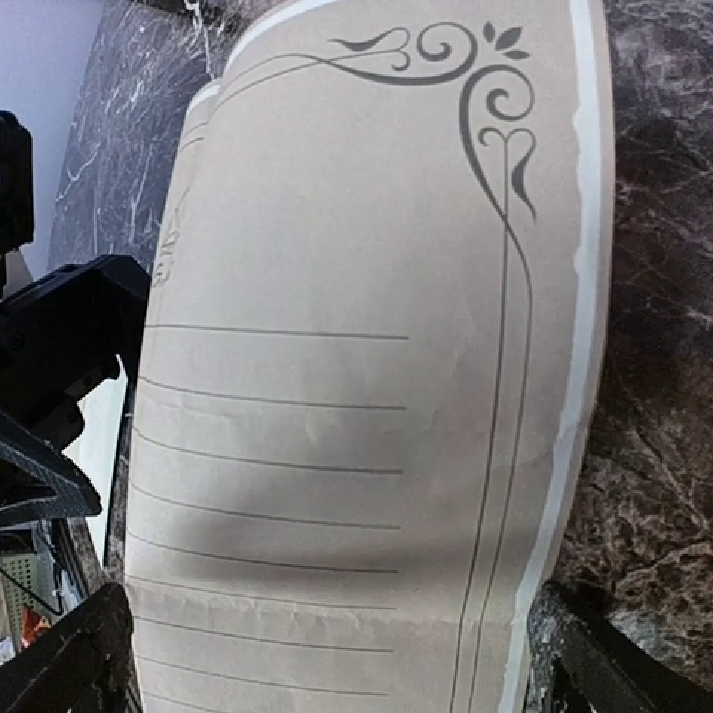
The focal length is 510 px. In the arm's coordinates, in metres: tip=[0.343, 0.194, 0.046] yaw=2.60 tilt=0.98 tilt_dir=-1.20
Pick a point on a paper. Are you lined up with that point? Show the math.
Paper: at (370, 352)
Spot straight below the gripper: (404, 589)
Error right in the image ~ -0.004 m
Error up in the image ~ 0.055 m
Image right, in the arm's axes = (cos(yaw), sin(yaw)) = (cos(2.60), sin(2.60)) = (-0.857, 0.516)
Image up, in the arm's axes = (-sin(yaw), cos(yaw)) = (-0.516, -0.857)
Move = error right * image right + error up * image up = -0.004 * (-0.857, 0.516) + 0.055 * (-0.516, -0.857) = (-0.025, -0.049) m
New position = tip + move = (0.343, 0.194) + (-0.025, -0.049) = (0.318, 0.145) m
Distance to move = sqrt((-0.025)**2 + (-0.049)**2) = 0.055 m
Lined up (within 0.02 m)? 0.055 >= 0.02, so no
